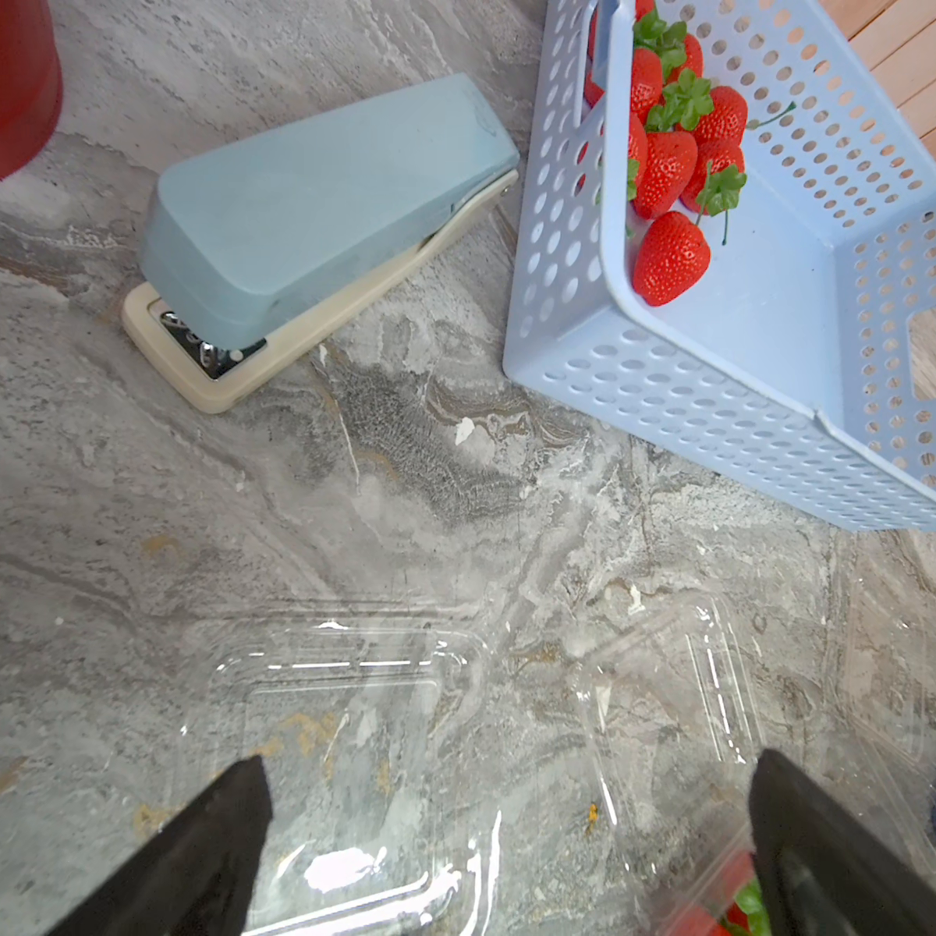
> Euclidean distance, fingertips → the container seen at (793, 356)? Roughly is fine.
Approx. 38 centimeters
